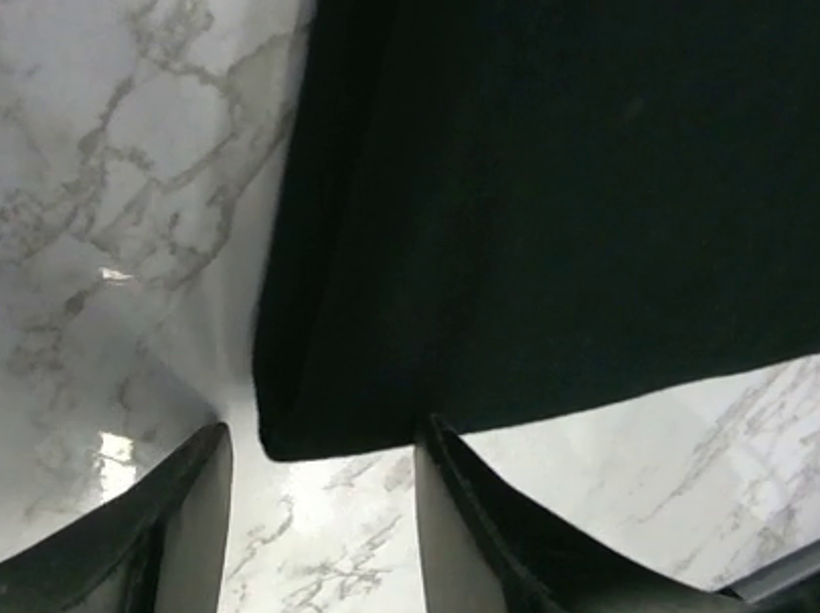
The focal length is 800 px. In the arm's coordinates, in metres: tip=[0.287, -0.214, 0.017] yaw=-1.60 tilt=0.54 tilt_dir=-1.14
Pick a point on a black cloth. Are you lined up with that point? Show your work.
Black cloth: pixel (626, 140)
Going straight down, the gripper lands at: (311, 434)
Gap right in the image ≈ 0.065 m
Gap up in the image ≈ 0.047 m
Image right, in the arm's axes = (cos(yaw), sin(yaw)) = (cos(-1.60), sin(-1.60)) = (-0.029, -1.000)
Image up, in the arm's axes = (-sin(yaw), cos(yaw)) = (1.000, -0.029)
Move = gap right × image right + gap up × image up = 0.065 × (-0.029, -1.000) + 0.047 × (1.000, -0.029) = (0.045, -0.066) m
Goal = tip + move = (0.287, -0.214) + (0.045, -0.066) = (0.332, -0.280) m
Distance to move = √(0.045² + (-0.066)²) = 0.080 m
Lined up (within 0.02 m)? 0.080 ≥ 0.02, so no
